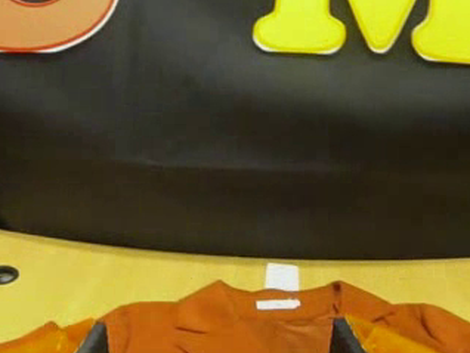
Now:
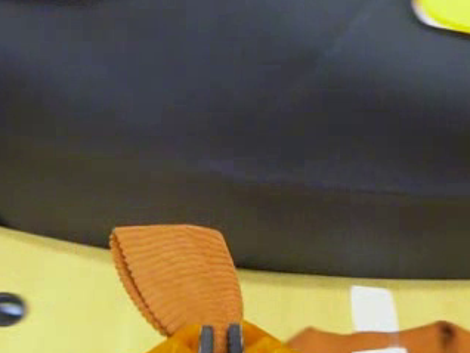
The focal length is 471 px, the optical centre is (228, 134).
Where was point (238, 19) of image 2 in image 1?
[142, 61]
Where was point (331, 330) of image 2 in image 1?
[241, 287]
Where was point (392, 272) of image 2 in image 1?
[303, 252]
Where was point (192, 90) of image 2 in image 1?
[120, 109]
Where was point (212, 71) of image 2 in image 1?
[130, 96]
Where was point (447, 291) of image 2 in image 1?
[353, 268]
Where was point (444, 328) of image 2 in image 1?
[336, 286]
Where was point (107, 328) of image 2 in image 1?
[72, 284]
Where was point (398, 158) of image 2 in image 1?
[264, 147]
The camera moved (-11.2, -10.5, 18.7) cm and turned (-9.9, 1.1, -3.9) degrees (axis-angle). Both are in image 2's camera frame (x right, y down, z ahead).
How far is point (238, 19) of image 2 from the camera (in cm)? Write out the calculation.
In image 1: (142, 61)
Lens distortion: too large to triangulate
Depth by eye ≈ 34.8 cm
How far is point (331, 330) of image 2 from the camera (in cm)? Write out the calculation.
In image 1: (241, 287)
Lens distortion: too large to triangulate
Depth by eye ≈ 44.0 cm
